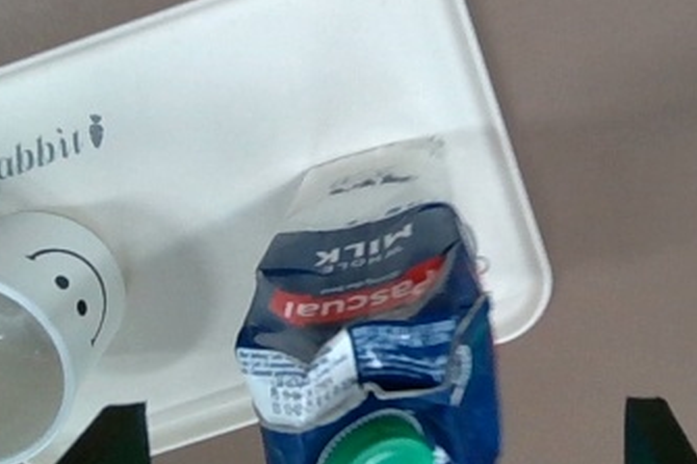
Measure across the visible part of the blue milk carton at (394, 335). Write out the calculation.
Actual size ≈ 7.4 cm
Endpoints: (243, 369), (486, 315)
Size in the image = √((486 − 243)² + (369 − 315)²) = 249 px
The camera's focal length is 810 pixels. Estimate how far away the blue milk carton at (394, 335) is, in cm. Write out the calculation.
Distance from the camera = focal length × actual size ÷ size in the image = 810 × 7.4 ÷ 249 = 24.1 cm
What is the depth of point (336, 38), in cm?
38.9
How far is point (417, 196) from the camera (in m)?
0.329
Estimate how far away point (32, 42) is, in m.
0.387
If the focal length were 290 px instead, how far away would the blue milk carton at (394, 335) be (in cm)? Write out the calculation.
Distance from the camera = focal length × actual size ÷ size in the image = 290 × 7.4 ÷ 249 = 8.6 cm
